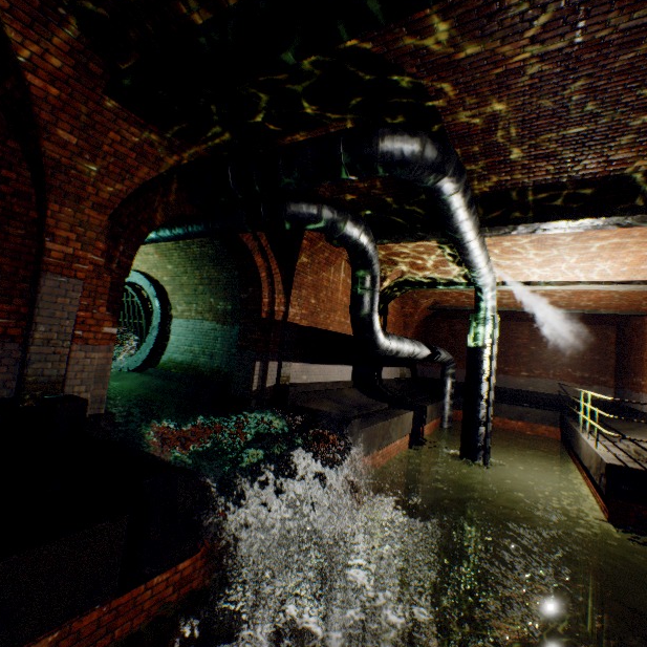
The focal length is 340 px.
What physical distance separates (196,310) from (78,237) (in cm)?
584

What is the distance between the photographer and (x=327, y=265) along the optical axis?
354 inches

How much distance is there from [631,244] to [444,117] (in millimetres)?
6341

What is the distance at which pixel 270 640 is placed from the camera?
5461 mm

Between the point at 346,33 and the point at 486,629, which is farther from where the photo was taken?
the point at 486,629

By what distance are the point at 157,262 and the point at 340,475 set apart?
841cm

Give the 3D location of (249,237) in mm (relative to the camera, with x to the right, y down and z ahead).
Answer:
(-1642, -1906, 7446)

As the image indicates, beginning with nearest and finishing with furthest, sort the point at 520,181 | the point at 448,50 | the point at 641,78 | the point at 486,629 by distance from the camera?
the point at 448,50 → the point at 641,78 → the point at 520,181 → the point at 486,629

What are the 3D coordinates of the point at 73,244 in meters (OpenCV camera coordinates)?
(-3.24, -1.02, 4.40)

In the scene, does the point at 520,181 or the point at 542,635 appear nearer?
the point at 520,181

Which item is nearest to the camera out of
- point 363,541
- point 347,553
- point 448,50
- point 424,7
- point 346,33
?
point 424,7

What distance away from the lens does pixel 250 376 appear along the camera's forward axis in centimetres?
794

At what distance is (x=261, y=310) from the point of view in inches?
315

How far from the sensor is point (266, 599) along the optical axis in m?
5.33

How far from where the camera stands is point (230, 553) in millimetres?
4318

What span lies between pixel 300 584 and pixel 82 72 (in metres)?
7.89

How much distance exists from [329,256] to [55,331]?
598 centimetres

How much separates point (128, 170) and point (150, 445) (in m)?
4.00

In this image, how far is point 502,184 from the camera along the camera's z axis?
5360mm

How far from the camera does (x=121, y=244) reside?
502 cm

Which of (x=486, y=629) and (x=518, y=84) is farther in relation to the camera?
(x=486, y=629)

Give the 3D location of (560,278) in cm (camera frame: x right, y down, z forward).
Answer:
(687, -131, 960)

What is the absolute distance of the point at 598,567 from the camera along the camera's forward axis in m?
7.35
